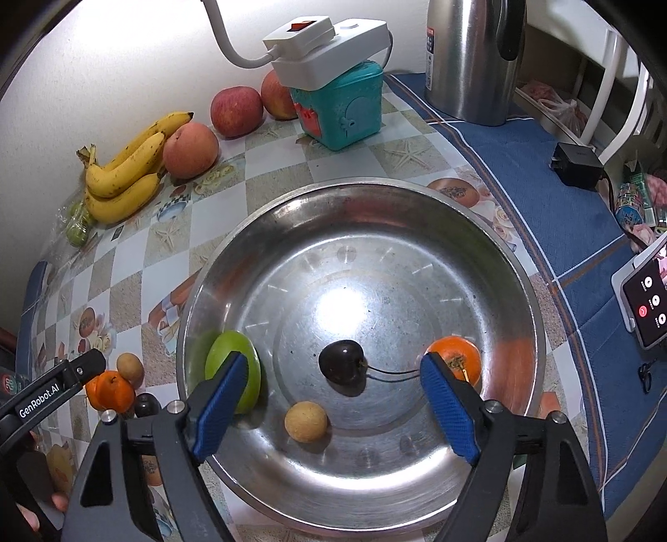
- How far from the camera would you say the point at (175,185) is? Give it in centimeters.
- It's 27.0 centimeters away.
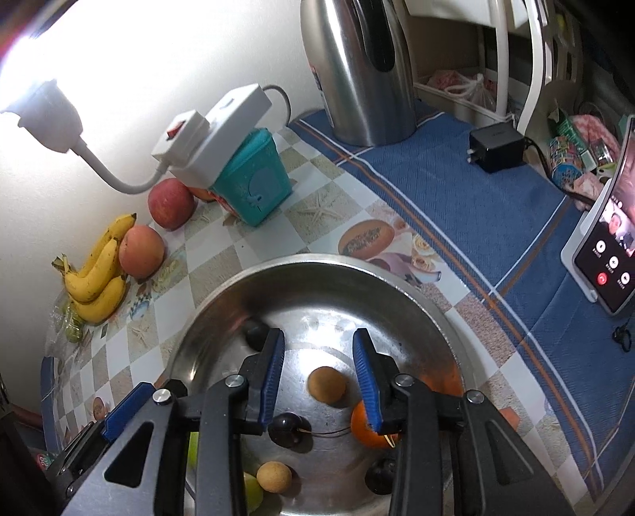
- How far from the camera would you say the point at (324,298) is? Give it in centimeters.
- It's 18.9 centimeters away.
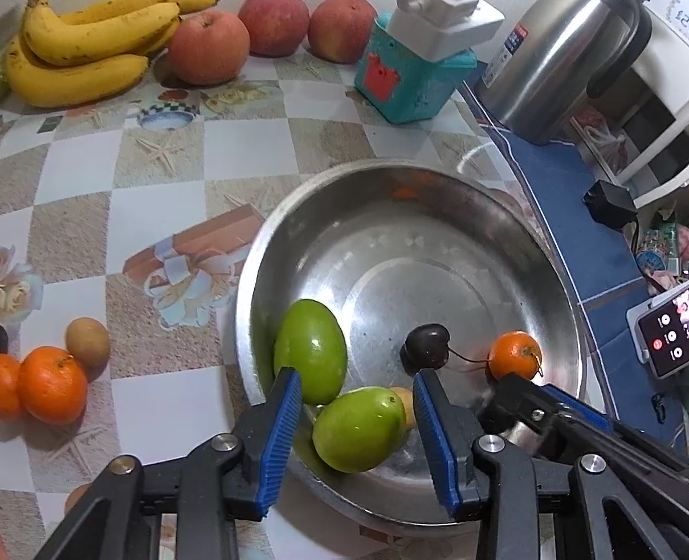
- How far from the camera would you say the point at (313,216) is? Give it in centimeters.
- It's 20.5 centimeters away.
